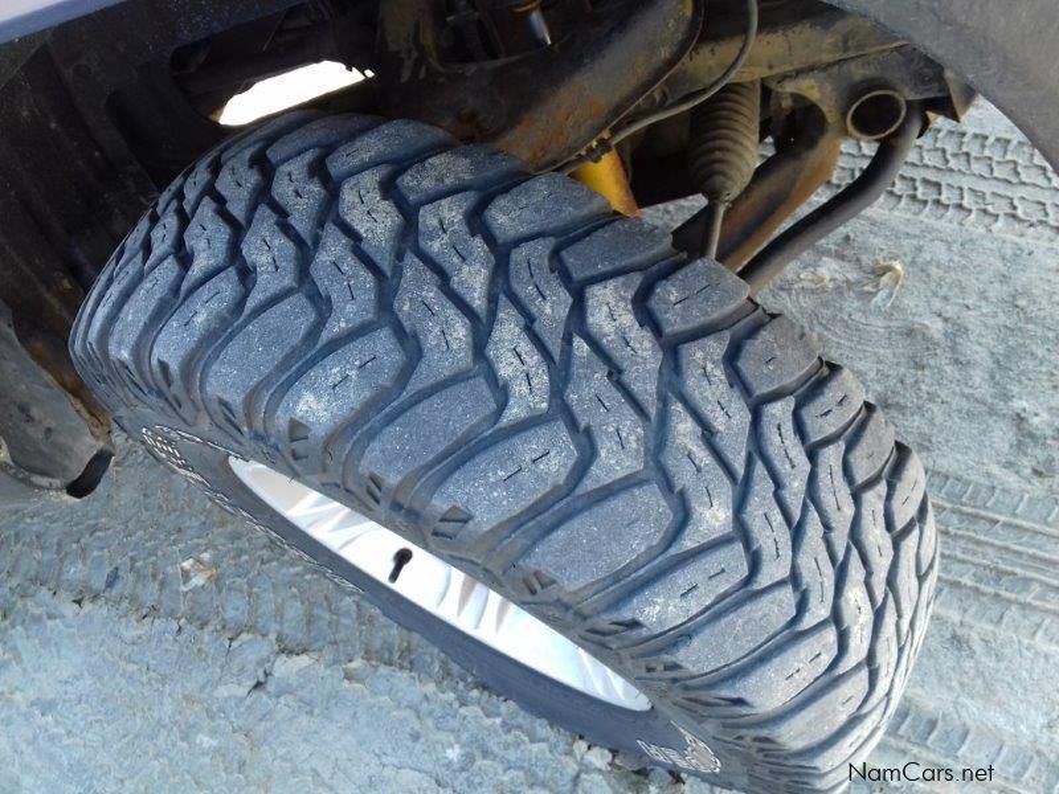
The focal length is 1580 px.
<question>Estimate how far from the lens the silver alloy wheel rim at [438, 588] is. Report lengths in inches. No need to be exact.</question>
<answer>51 inches</answer>
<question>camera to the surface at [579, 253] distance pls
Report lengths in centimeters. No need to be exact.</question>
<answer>95 centimeters</answer>
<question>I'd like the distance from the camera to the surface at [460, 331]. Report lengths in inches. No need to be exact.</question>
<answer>37 inches</answer>
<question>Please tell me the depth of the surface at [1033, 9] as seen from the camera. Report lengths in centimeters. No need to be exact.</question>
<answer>77 centimeters</answer>
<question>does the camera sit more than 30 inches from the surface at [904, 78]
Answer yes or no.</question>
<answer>Yes</answer>
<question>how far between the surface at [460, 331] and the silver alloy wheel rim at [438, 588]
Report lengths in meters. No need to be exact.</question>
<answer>0.40 meters</answer>
